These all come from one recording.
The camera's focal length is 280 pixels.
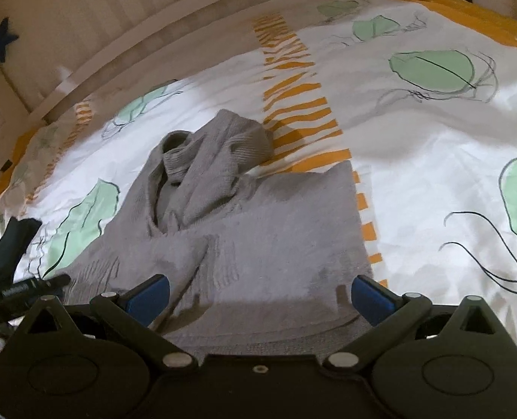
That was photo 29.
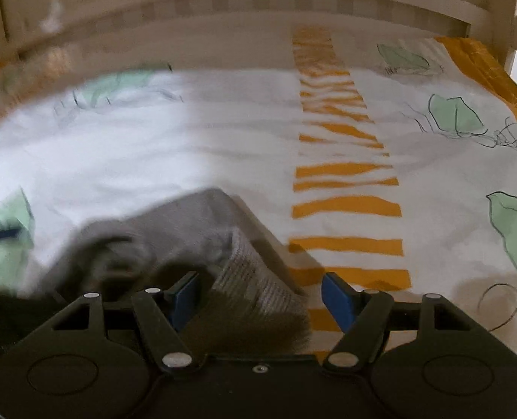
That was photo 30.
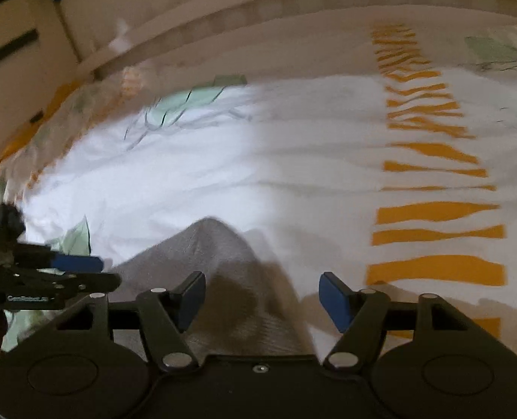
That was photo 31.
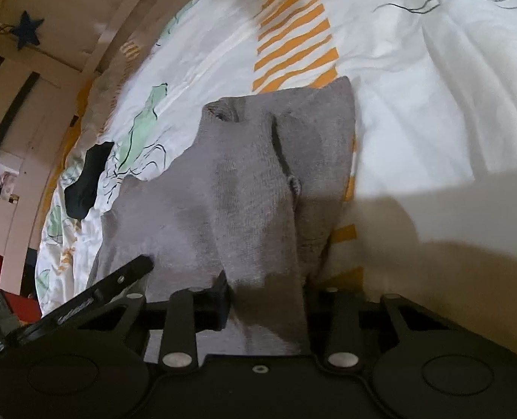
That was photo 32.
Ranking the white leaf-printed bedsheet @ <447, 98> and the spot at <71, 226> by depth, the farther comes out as the spot at <71, 226>.
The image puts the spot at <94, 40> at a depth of 107.3 cm.
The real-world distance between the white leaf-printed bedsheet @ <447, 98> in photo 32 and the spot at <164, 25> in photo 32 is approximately 104.8 cm.
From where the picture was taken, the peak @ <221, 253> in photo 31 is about 19.3 cm away.
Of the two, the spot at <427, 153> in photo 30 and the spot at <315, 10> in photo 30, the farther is the spot at <315, 10> in photo 30.
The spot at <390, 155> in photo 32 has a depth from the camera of 12.3 cm.
